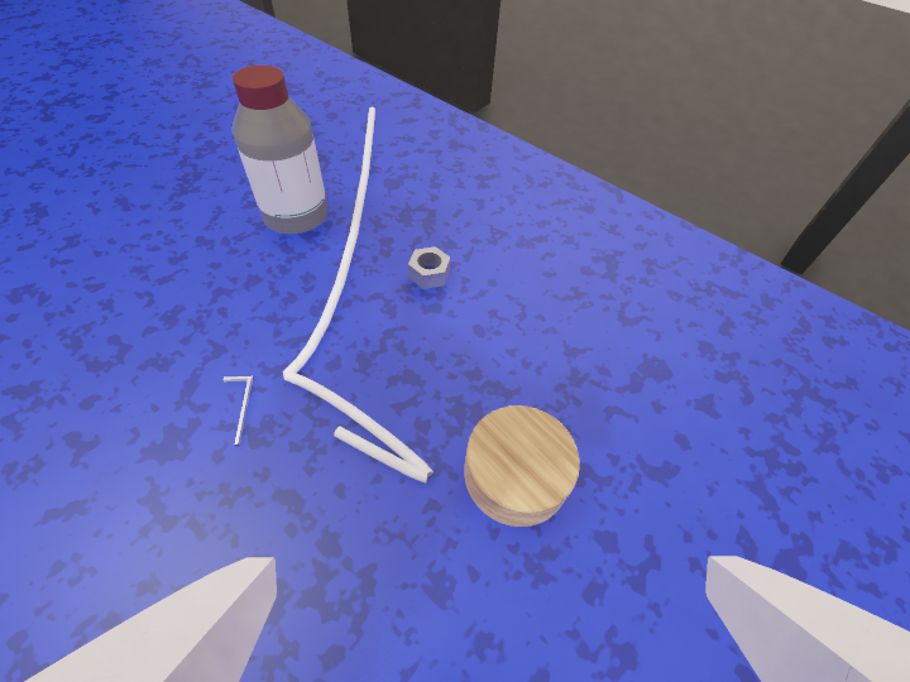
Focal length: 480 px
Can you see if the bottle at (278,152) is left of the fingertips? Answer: yes
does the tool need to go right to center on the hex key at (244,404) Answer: no
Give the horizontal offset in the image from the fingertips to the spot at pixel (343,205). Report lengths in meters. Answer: left by 0.097 m
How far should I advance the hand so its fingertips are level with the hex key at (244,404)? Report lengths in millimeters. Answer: 150 mm
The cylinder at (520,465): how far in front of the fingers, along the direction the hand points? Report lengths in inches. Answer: 4.3 in
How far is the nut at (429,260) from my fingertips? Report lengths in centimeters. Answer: 24.8 cm
